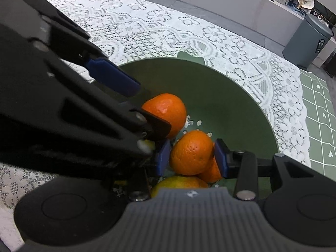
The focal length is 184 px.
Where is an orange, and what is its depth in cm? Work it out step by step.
Position in the image: (166, 112)
Endpoints: (155, 96), (182, 128)
Apparent size = √((182 − 155)² + (128 − 96)²) = 42 px
True size ≈ 3.5 cm
Distance = focal length × true size / apparent size = 184 × 3.5 / 42 = 15.3 cm
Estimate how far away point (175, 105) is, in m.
0.146
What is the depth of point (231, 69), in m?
0.344
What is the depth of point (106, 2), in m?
0.397
